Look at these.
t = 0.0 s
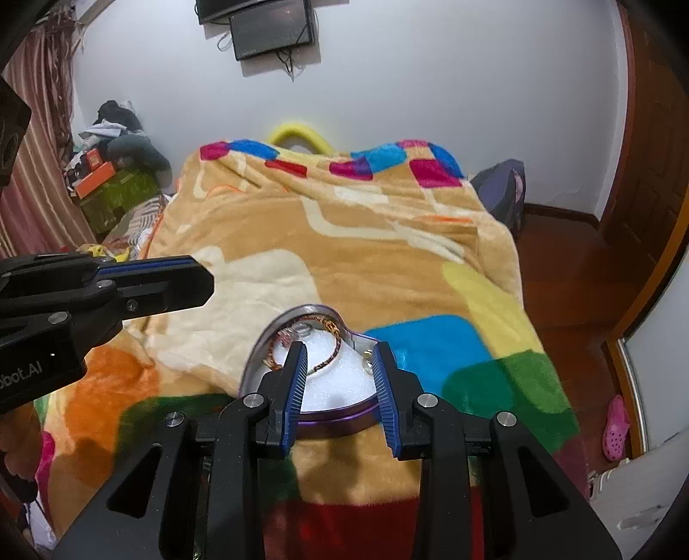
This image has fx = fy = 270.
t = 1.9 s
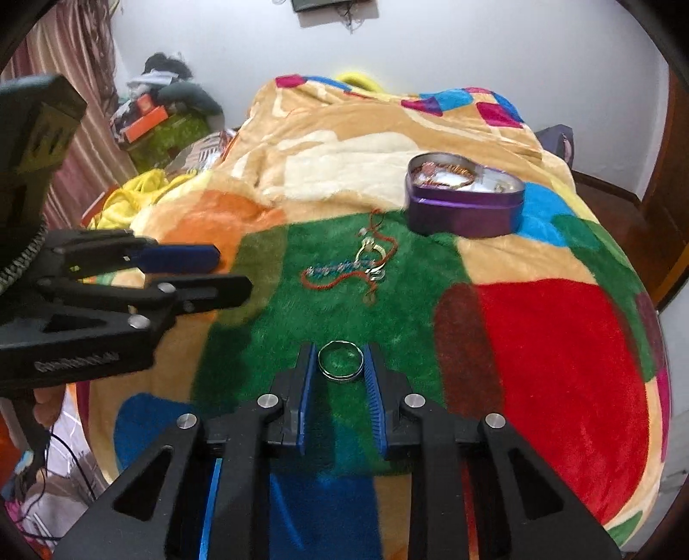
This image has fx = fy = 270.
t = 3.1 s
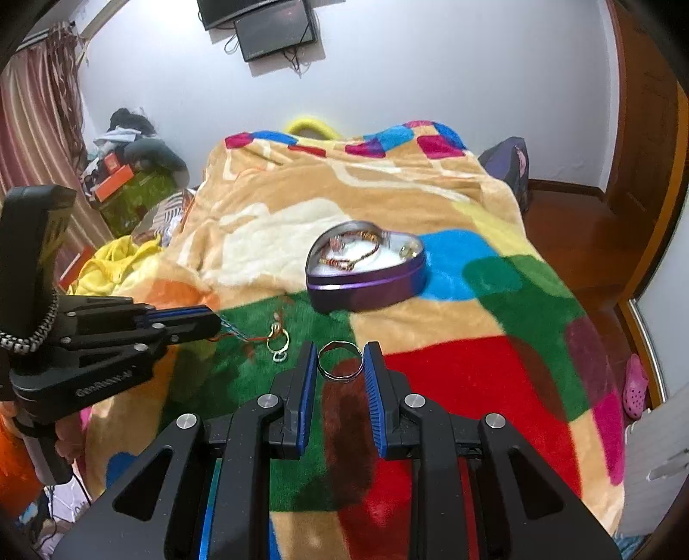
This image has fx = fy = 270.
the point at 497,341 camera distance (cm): 15.5
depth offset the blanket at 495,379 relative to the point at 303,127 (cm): -113.2
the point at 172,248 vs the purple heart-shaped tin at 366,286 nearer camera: purple heart-shaped tin at 366,286
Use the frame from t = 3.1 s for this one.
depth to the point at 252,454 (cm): 5.5
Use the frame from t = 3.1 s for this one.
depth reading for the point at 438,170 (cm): 54.3
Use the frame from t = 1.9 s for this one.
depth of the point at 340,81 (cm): 111.0
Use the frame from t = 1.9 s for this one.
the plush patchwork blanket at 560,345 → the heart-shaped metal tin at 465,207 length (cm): 10.3
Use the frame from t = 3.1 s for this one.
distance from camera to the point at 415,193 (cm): 34.1
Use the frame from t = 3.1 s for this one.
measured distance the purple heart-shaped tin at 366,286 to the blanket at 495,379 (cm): 11.1
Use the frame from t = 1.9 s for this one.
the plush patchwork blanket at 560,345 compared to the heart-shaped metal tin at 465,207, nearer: plush patchwork blanket
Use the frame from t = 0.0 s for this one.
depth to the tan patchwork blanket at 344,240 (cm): 30.2
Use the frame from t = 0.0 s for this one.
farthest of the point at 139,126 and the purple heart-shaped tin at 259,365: point at 139,126
